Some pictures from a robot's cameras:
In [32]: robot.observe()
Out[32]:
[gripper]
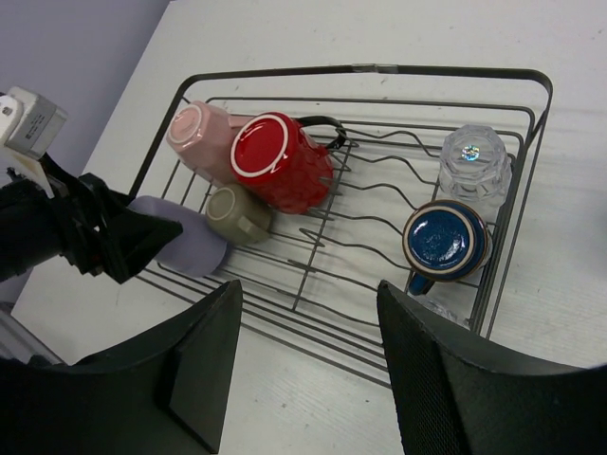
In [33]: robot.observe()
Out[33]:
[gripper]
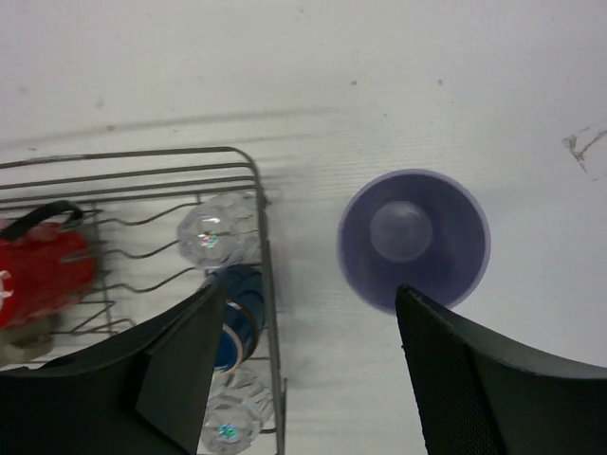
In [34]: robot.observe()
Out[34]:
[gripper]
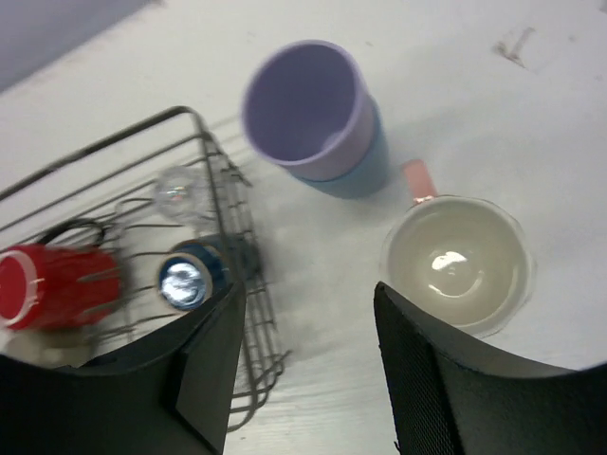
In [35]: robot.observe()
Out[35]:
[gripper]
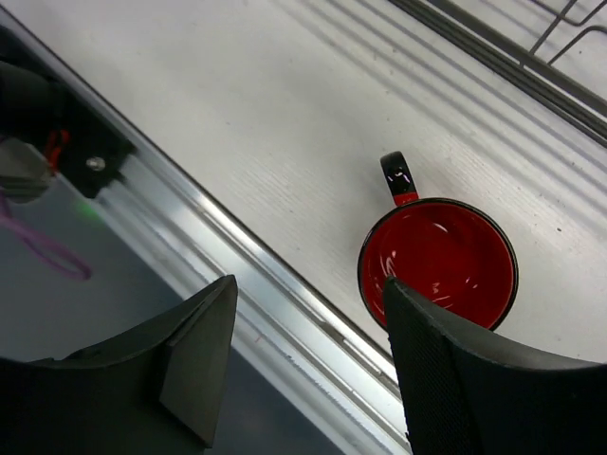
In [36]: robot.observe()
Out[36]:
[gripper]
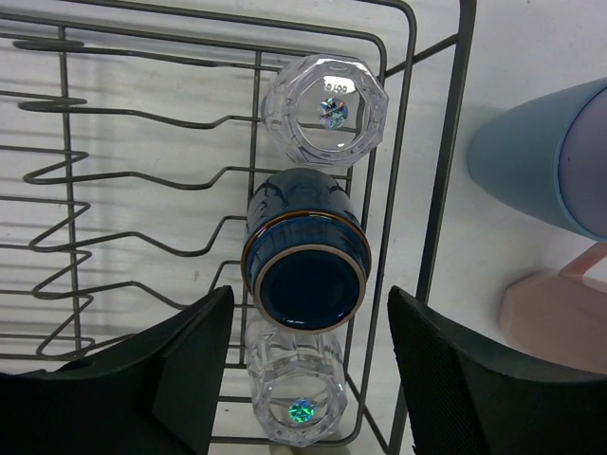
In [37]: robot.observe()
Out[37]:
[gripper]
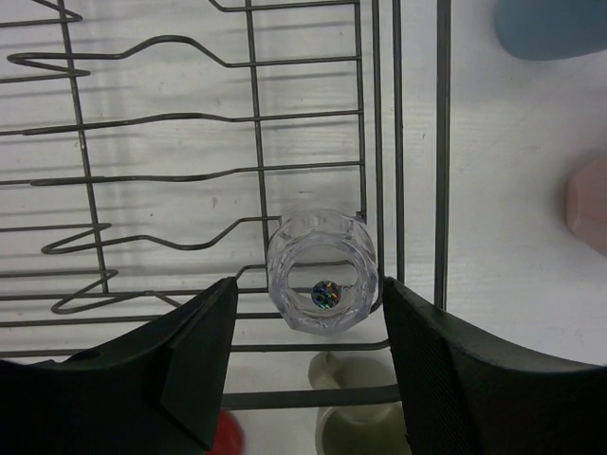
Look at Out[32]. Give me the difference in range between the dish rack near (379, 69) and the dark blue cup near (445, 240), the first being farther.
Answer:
By about 199 mm.
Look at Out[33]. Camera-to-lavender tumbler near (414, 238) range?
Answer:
It's 327 mm away.
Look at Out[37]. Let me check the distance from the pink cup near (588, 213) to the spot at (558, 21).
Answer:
I get 116 mm.
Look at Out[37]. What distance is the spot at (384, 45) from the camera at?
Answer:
It's about 228 mm away.
